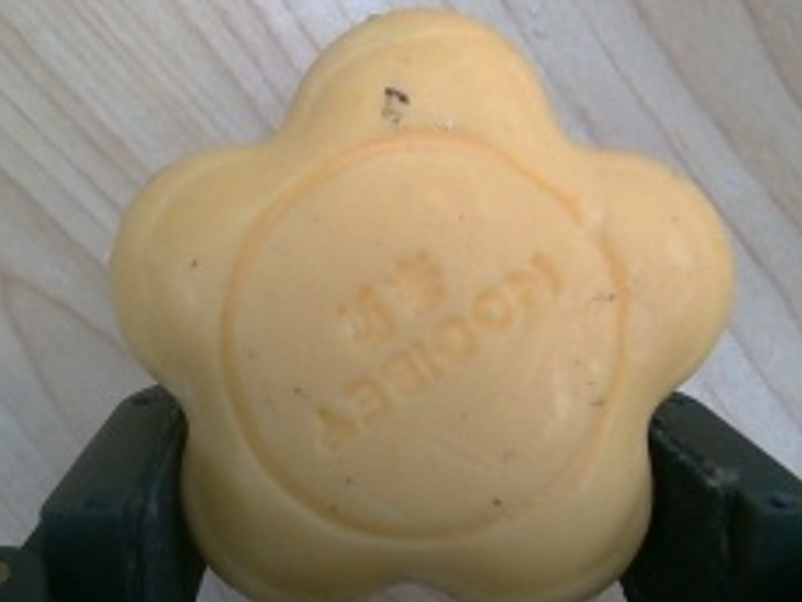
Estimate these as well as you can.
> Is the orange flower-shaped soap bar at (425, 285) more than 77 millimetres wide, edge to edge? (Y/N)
N
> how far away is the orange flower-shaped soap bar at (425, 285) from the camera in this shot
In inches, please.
approx. 2.7 inches
